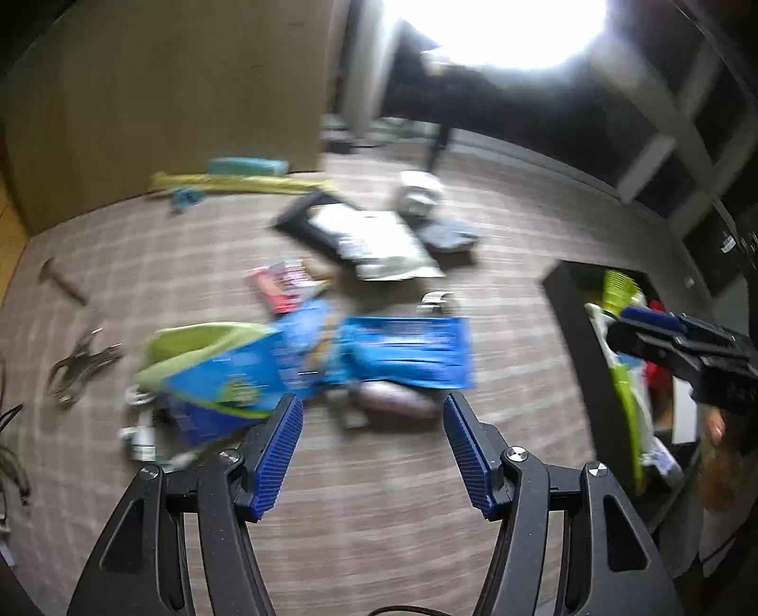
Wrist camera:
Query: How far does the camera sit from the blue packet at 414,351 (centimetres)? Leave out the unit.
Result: 23.0
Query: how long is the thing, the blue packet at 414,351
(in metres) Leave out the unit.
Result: 0.110
